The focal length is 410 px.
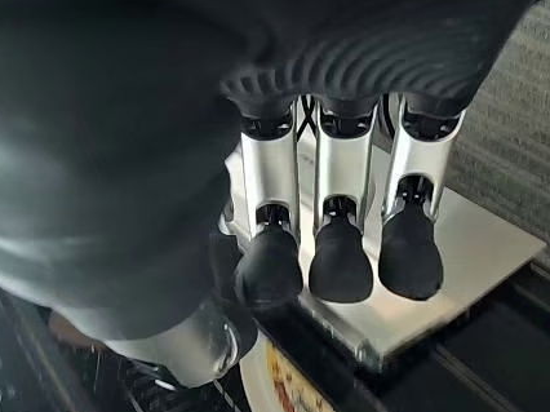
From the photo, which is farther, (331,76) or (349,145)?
(349,145)

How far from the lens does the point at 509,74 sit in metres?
0.665

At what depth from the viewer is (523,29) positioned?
0.645 m

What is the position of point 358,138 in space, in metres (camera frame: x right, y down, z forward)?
(0.026, -0.021, 0.130)

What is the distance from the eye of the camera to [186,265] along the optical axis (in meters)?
0.076

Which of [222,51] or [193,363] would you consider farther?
[193,363]

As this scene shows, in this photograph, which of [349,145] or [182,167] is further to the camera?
[349,145]

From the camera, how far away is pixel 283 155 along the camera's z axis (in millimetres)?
133

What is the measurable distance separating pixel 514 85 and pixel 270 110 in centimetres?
68.2

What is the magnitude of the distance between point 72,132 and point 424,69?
0.063 metres

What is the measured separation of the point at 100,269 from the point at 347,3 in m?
0.055

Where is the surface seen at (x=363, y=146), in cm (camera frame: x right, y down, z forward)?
(2.9, -1.9, 13.3)

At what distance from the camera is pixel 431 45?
0.249 feet

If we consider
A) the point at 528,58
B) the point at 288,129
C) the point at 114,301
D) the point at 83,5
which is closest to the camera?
the point at 83,5

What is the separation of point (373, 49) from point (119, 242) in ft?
0.176

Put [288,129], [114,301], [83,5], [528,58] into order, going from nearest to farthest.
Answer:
[83,5] < [114,301] < [288,129] < [528,58]

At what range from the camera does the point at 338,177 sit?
0.137 m

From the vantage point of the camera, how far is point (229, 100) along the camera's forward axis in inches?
2.66

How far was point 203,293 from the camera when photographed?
85 millimetres

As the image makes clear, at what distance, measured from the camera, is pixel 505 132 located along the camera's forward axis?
673mm

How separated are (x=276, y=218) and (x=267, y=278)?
0.103ft

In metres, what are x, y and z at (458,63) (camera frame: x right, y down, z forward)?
(0.035, -0.027, 0.081)
